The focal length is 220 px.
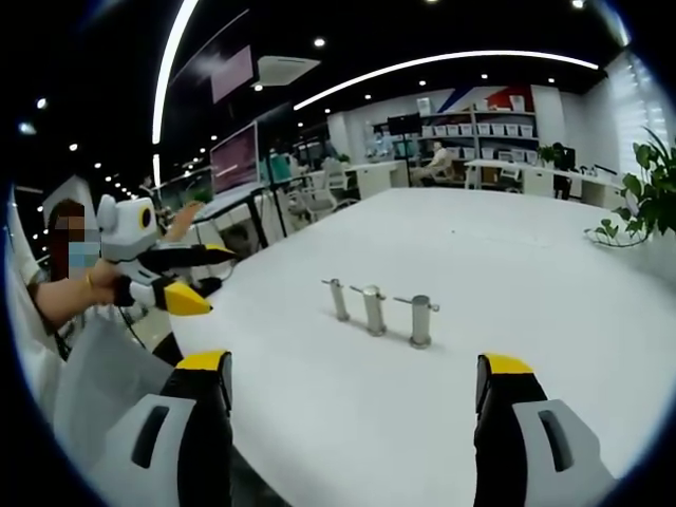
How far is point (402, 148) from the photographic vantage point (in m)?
3.888

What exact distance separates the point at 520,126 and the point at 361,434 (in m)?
5.480

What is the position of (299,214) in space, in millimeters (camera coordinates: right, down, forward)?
(-621, -546, 2735)

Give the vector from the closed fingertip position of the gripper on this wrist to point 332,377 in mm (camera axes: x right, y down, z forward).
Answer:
(-23, 71, 98)

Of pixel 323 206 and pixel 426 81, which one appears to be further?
pixel 426 81

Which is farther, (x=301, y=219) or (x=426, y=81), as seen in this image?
(x=426, y=81)

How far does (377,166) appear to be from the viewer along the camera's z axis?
358.7cm

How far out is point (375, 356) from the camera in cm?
24.2

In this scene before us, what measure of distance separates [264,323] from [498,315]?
1.143 feet

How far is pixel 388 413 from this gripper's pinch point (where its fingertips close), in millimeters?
102

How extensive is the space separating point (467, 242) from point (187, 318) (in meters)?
0.637

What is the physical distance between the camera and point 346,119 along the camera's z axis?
19.086ft

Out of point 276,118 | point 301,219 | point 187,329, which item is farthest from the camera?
point 301,219

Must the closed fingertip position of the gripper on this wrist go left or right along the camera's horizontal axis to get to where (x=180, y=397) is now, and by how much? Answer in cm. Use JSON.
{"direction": "left", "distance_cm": 7.0}

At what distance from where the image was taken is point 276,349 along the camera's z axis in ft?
0.905

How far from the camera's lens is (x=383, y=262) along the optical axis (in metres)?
0.447

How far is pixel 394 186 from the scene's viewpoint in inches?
157.49

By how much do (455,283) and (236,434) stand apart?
0.372m

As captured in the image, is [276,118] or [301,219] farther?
[301,219]

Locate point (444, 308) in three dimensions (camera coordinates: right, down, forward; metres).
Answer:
(0.134, 0.071, 0.290)

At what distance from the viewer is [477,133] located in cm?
379.5

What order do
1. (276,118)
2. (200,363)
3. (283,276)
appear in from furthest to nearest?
(276,118) → (283,276) → (200,363)

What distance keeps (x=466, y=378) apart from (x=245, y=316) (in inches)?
13.76

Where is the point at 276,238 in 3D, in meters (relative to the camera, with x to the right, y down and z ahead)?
(-0.766, -0.213, 2.271)

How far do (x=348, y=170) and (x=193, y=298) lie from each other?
4.003m

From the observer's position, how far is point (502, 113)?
3.193m

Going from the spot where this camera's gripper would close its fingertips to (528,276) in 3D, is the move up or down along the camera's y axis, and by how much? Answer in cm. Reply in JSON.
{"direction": "up", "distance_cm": 3.0}
